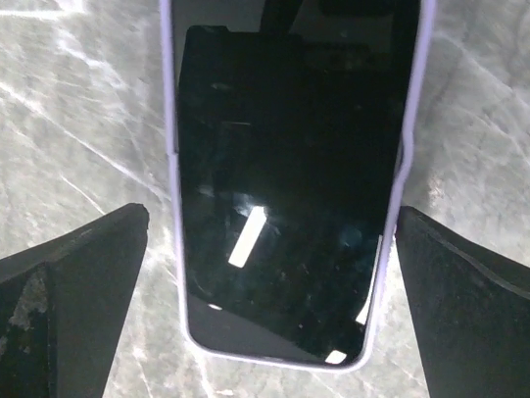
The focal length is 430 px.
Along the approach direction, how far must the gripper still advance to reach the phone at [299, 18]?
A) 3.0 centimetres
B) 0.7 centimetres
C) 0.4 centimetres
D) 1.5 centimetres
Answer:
A
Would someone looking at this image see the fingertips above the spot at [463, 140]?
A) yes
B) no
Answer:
B
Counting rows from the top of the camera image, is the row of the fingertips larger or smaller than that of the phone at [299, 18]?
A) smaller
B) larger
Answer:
B
